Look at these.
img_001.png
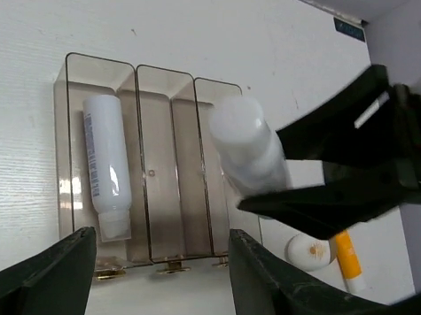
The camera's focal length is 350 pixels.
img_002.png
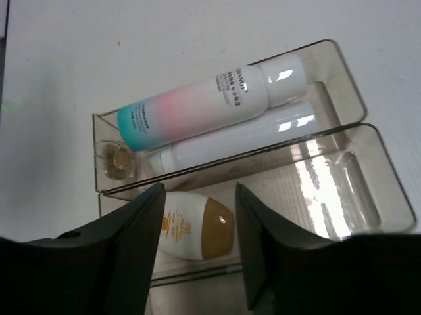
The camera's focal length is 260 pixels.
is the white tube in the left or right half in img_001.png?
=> Left
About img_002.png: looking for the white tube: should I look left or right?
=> Right
